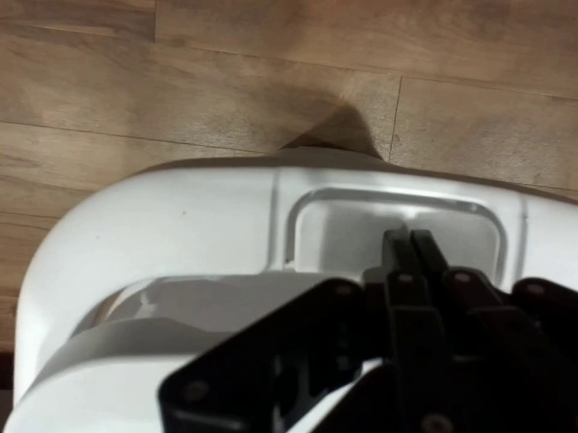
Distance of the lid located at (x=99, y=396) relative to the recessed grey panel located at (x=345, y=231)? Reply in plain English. 99 millimetres or so.
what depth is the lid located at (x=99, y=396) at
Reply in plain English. Looks like 145 millimetres.
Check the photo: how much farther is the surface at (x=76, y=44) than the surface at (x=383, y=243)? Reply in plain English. The gap is 558 millimetres.
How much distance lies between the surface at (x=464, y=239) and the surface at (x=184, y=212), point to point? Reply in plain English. approx 109 millimetres
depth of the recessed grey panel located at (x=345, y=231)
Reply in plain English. Around 170 millimetres.
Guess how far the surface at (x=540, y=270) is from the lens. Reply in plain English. Close to 170 millimetres.
